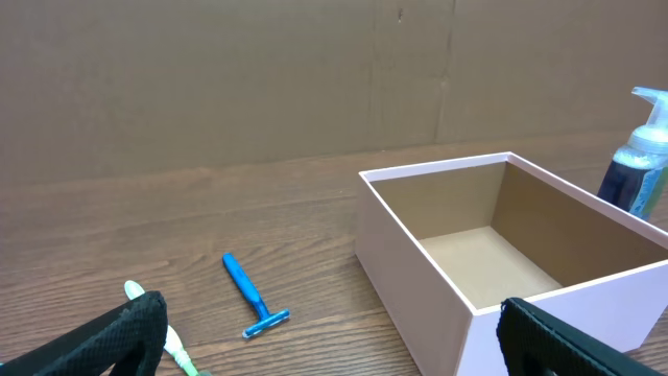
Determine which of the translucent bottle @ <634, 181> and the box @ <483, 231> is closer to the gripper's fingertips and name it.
box
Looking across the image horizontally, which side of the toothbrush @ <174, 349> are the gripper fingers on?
right
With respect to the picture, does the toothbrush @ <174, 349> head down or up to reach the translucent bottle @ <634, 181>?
up
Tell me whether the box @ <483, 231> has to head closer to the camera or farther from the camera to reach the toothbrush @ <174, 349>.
closer
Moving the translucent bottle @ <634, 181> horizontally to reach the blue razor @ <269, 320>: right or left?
left
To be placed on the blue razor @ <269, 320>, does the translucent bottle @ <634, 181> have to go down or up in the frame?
down
